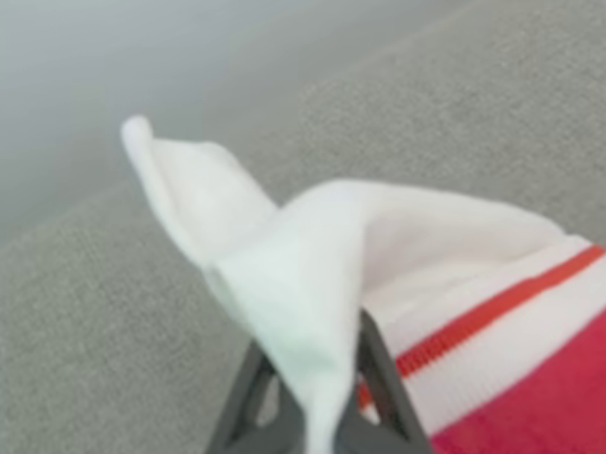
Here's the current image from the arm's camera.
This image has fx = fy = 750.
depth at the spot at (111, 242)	27.0 cm
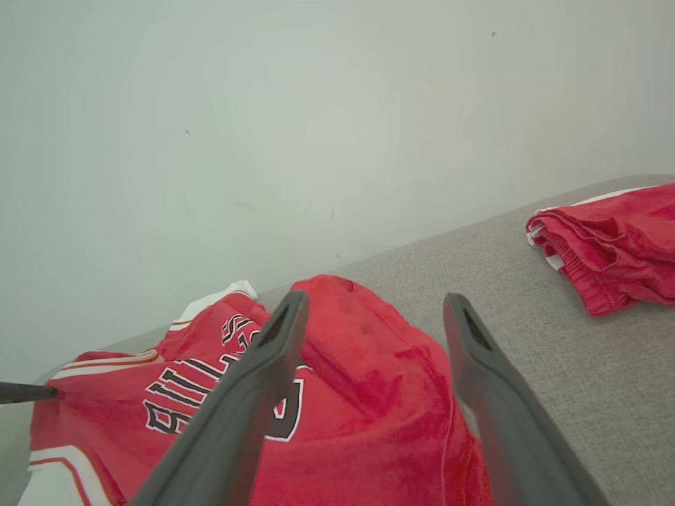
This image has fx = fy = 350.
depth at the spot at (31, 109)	68.5 cm
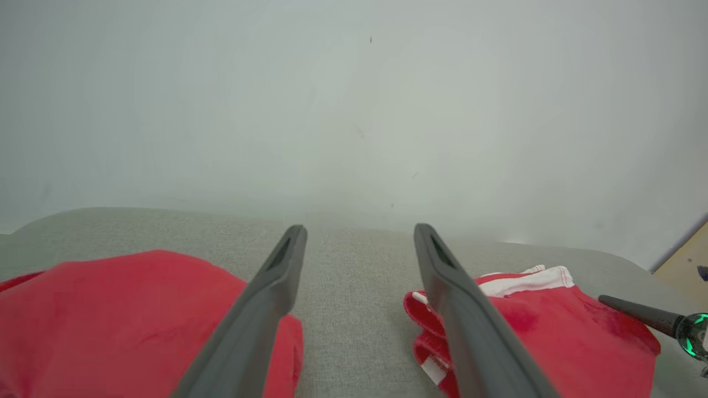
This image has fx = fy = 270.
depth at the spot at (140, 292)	17.5 cm
